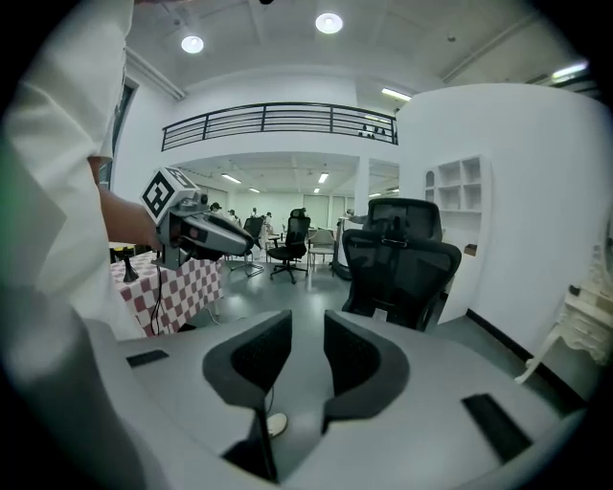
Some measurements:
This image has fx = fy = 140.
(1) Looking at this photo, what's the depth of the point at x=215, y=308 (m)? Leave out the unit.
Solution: 1.229
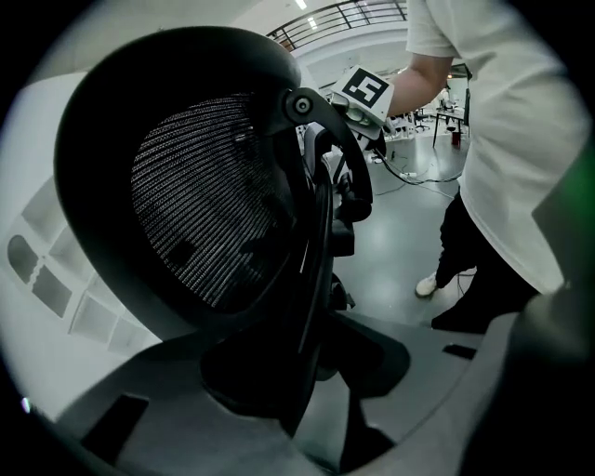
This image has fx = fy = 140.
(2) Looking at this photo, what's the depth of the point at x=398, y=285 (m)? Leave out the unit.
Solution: 0.859
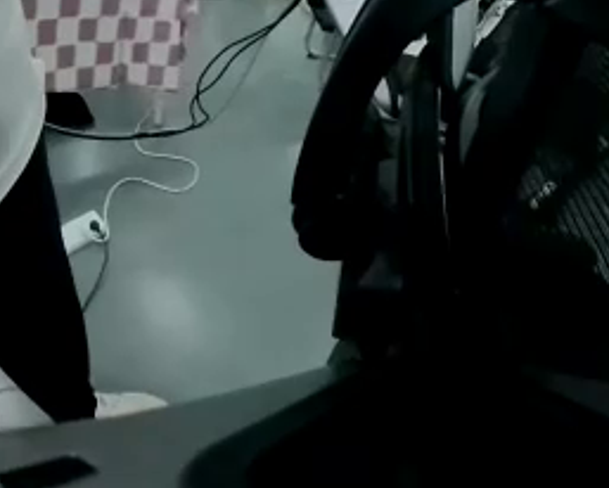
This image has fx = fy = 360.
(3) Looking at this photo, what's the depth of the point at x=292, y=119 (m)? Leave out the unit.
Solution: 1.799
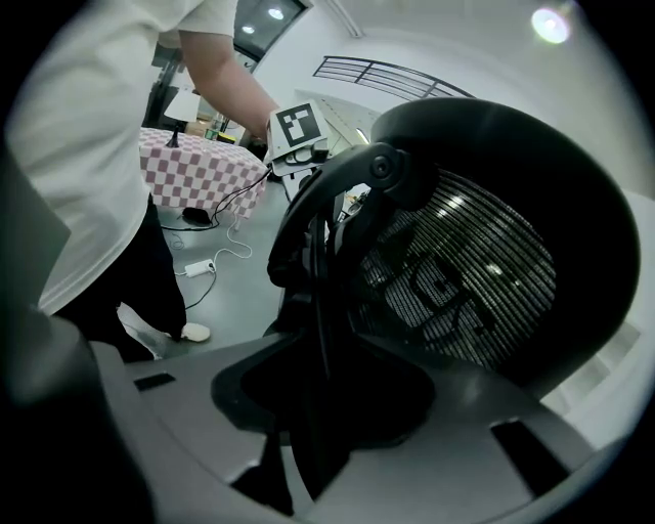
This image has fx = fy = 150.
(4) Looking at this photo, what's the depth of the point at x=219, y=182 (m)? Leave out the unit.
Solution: 0.943
